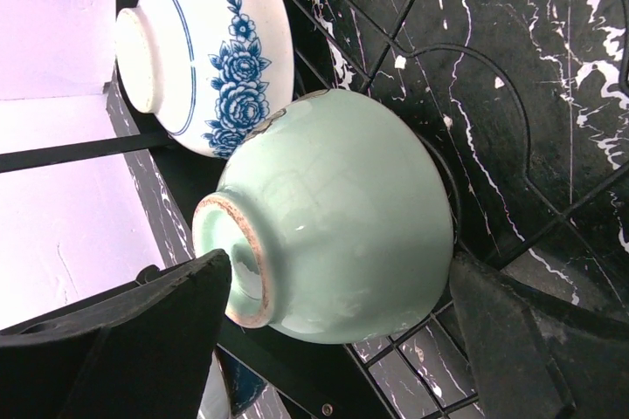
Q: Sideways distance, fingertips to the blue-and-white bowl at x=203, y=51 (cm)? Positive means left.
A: 6.0
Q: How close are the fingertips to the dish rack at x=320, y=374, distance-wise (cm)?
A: 8.1
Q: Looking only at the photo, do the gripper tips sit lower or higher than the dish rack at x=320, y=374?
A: higher
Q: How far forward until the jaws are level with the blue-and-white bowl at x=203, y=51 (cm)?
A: 8.0
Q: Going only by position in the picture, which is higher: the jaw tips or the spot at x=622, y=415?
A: the jaw tips
